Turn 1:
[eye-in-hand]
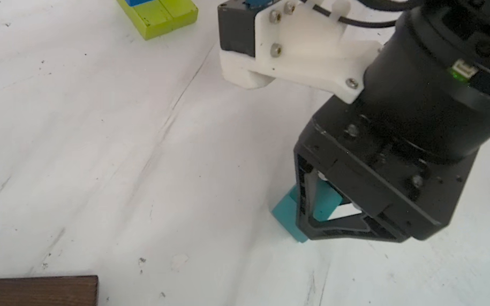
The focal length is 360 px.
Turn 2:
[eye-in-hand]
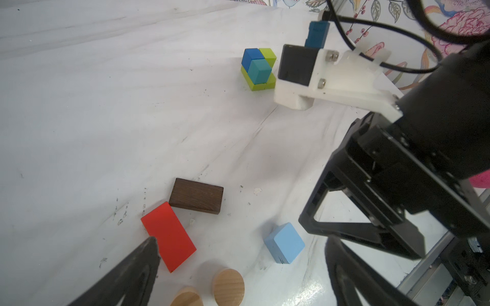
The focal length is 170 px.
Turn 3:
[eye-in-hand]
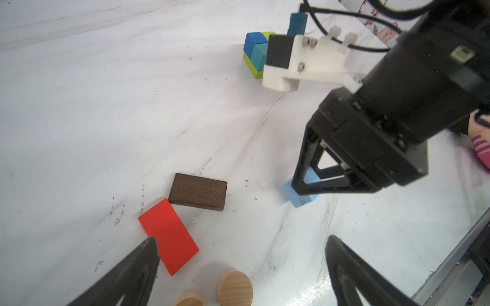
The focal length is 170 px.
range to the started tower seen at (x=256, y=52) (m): 0.300
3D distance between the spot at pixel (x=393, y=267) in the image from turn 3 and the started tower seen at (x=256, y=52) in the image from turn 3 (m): 0.350
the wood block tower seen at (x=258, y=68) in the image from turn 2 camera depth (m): 0.313
